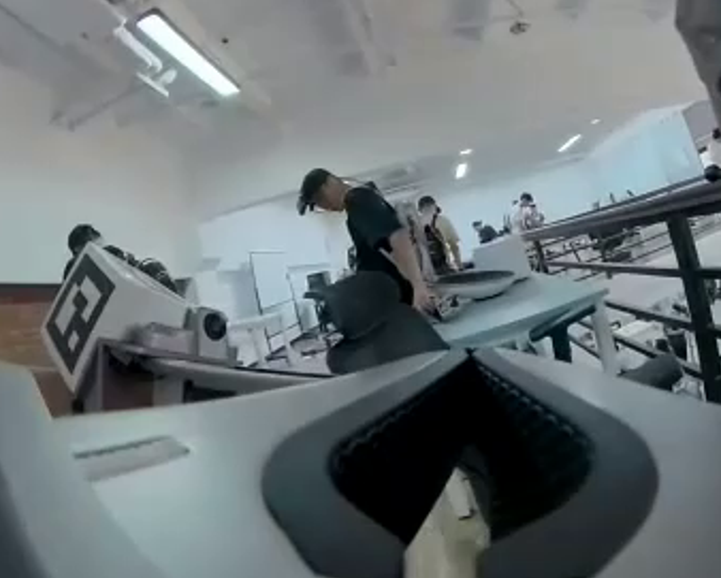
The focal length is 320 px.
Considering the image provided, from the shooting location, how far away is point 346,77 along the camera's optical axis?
3.541 meters

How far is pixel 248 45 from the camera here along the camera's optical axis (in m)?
2.794

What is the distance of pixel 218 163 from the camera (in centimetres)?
425.8

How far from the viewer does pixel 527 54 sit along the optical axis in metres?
2.913

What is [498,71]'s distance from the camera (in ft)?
10.218

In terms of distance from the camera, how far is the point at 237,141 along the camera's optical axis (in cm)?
410.0

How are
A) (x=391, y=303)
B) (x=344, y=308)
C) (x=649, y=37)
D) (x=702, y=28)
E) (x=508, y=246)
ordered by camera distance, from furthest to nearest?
(x=649, y=37) > (x=508, y=246) > (x=391, y=303) > (x=344, y=308) > (x=702, y=28)

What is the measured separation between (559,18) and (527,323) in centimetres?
407.0

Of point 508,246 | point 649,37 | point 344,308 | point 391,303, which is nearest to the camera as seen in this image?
point 344,308

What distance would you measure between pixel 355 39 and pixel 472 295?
121.21 inches

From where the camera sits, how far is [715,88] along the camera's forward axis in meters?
0.154

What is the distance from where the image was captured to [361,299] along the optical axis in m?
0.917

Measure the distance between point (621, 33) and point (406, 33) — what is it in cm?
309.1

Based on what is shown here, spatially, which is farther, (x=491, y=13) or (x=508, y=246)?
(x=491, y=13)

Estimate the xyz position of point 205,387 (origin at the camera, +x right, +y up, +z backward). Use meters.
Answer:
(-0.072, -0.046, -0.156)

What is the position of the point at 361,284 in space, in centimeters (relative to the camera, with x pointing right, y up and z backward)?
(0.2, 1.2, -95.4)

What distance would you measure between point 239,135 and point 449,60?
2895mm

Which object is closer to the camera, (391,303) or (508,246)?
(391,303)

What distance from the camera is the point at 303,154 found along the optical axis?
4.059 meters

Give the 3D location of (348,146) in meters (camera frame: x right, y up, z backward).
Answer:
(-0.220, 1.776, -3.922)

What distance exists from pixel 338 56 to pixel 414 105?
1.109 m

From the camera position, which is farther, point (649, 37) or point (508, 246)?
point (649, 37)

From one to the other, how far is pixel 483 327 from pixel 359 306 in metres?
0.443
